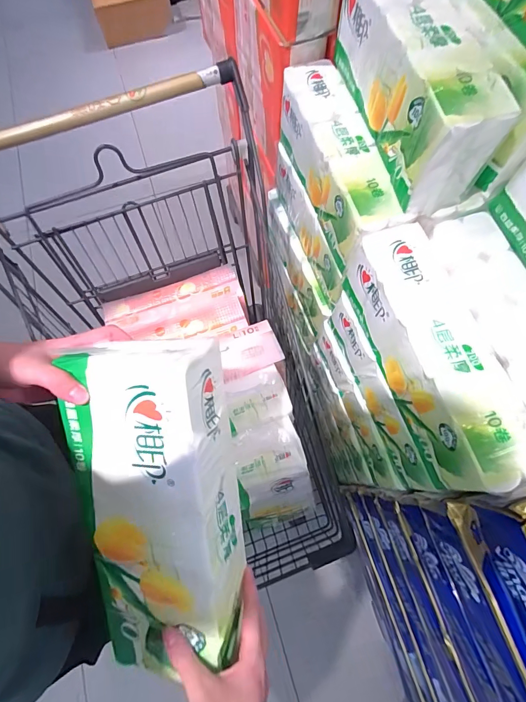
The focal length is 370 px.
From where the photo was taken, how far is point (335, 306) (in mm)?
731

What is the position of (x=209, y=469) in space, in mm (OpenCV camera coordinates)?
(-50, 109, 342)

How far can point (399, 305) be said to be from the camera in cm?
48.3

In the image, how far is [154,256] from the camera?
0.735m

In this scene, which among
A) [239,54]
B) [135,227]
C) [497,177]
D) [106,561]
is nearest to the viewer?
[106,561]

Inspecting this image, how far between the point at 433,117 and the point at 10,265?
722mm

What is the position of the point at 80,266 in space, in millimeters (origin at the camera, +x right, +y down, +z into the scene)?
(-353, -164, 694)

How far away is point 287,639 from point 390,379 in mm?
1041

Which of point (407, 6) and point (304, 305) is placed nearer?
point (407, 6)

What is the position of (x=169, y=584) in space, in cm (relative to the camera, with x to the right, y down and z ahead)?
(-9.2, 22.6, 36.0)

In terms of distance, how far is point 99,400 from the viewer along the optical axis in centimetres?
32.6

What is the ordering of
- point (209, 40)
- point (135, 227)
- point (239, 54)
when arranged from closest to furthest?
point (135, 227) → point (239, 54) → point (209, 40)

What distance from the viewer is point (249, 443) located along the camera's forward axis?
1.855 ft

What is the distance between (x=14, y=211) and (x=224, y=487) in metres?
0.568

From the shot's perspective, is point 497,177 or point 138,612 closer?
point 138,612

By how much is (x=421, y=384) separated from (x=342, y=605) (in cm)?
101.2

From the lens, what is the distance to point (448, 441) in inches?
18.07

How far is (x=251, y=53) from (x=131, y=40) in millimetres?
2003

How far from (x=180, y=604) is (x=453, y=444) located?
0.347m

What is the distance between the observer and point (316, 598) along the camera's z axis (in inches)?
47.00

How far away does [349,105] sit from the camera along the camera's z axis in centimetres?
59.3

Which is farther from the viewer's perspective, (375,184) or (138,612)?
(375,184)

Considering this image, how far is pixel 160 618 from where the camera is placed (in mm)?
374
